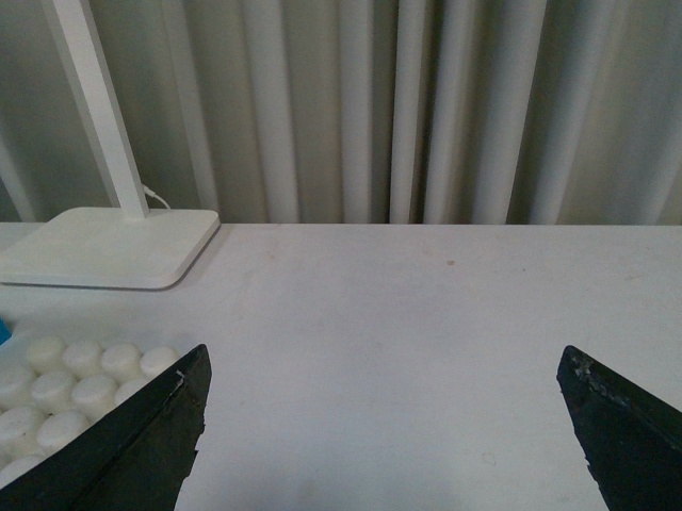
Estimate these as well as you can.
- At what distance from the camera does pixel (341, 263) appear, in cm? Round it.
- 47 centimetres from the camera.
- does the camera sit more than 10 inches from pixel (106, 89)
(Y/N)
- Y.
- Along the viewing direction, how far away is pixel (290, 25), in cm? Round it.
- It's about 48 centimetres away.
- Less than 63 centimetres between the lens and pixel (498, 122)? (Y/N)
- Y.
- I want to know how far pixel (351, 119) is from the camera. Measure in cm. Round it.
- I'd estimate 52 centimetres.
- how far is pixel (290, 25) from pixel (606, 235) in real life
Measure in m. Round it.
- Best guess: 0.45 metres.
